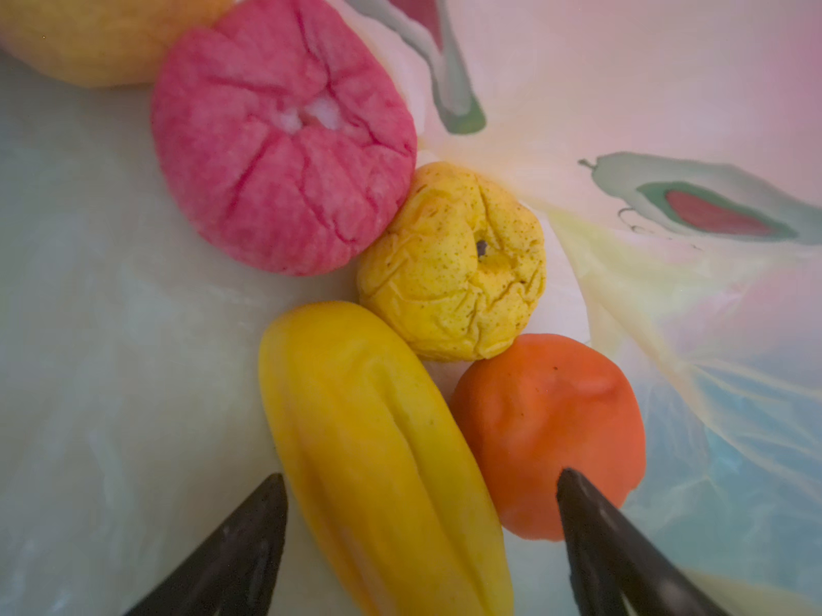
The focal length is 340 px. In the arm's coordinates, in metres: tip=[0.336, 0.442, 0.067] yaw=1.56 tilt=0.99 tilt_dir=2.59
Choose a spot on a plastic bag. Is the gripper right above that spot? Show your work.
Plastic bag: at (97, 437)
Where the gripper would land: (421, 494)
Offset right in the picture ≈ -0.073 m
Offset up in the picture ≈ 0.013 m
Picture right, in the arm's axes = (cos(yaw), sin(yaw)) = (cos(1.56), sin(1.56)) = (0.011, 1.000)
Picture up, in the arm's axes = (-sin(yaw), cos(yaw)) = (-1.000, 0.011)
Move = offset right × picture right + offset up × picture up = -0.073 × (0.011, 1.000) + 0.013 × (-1.000, 0.011) = (-0.014, -0.073) m
New position = tip + move = (0.336, 0.442) + (-0.014, -0.073) = (0.322, 0.369) m
Length of the move = √((-0.014)² + (-0.073)²) = 0.074 m
Lined up (within 0.02 m)? 0.074 ≥ 0.02, so no
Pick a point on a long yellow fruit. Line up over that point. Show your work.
Long yellow fruit: at (381, 471)
Where the gripper would land: (421, 494)
Offset right in the picture ≈ -0.014 m
Offset up in the picture ≈ 0.007 m
Picture right, in the arm's axes = (cos(yaw), sin(yaw)) = (cos(1.56), sin(1.56)) = (0.011, 1.000)
Picture up, in the arm's axes = (-sin(yaw), cos(yaw)) = (-1.000, 0.011)
Move = offset right × picture right + offset up × picture up = -0.014 × (0.011, 1.000) + 0.007 × (-1.000, 0.011) = (-0.007, -0.014) m
New position = tip + move = (0.336, 0.442) + (-0.007, -0.014) = (0.329, 0.428) m
Length of the move = √((-0.007)² + (-0.014)²) = 0.016 m
Already lined up (within 0.02 m)? 0.016 < 0.02, so yes
